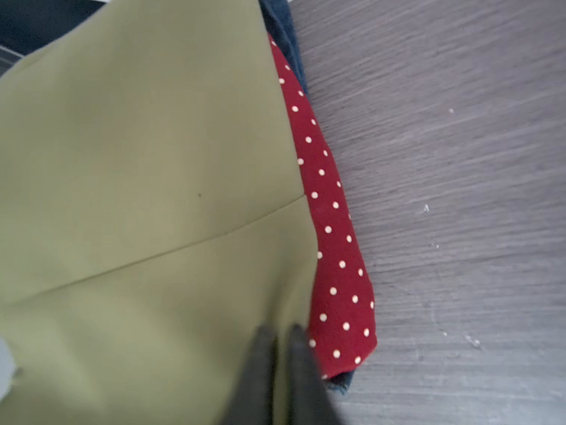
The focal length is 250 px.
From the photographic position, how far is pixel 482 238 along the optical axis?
14.1 centimetres

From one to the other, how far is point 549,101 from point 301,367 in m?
0.173

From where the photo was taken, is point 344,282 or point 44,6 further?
point 44,6

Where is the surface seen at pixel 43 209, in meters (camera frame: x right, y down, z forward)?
(-0.118, -0.002, 0.120)

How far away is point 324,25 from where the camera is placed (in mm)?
171

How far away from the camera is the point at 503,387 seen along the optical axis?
0.139 metres

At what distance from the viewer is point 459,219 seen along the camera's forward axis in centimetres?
14.5

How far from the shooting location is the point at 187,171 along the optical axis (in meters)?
0.113

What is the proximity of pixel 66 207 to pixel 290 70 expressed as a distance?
129 mm

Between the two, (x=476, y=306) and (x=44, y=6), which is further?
(x=44, y=6)

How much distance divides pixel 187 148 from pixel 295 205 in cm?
5.6

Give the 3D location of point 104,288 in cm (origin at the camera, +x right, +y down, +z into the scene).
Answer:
(-8.3, 3.3, 11.6)

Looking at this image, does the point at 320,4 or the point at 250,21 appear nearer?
the point at 250,21

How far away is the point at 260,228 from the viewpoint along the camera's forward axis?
4.59 inches

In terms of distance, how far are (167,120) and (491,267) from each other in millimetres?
182

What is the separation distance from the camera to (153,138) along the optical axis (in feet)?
0.372

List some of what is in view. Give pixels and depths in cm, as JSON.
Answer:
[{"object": "red dotted skirt", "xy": [337, 255], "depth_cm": 12.1}, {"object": "olive-green skirt", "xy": [127, 159], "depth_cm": 11.4}]

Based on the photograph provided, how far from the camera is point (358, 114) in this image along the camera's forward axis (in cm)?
16.3
